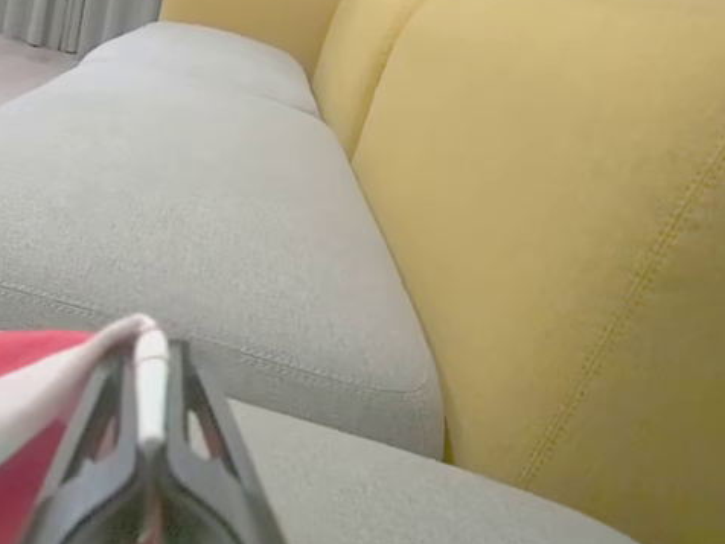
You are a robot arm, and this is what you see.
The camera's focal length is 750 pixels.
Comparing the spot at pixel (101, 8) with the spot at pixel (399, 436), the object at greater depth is the spot at pixel (101, 8).
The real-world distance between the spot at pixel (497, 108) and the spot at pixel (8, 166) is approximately 51 cm.
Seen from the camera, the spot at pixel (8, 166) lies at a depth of 68 cm.
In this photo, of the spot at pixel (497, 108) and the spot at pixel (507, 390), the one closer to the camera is the spot at pixel (507, 390).
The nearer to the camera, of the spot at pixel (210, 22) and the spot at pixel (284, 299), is the spot at pixel (284, 299).
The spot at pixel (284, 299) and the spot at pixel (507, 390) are 19 cm apart.
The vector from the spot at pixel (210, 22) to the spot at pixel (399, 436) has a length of 236 cm.
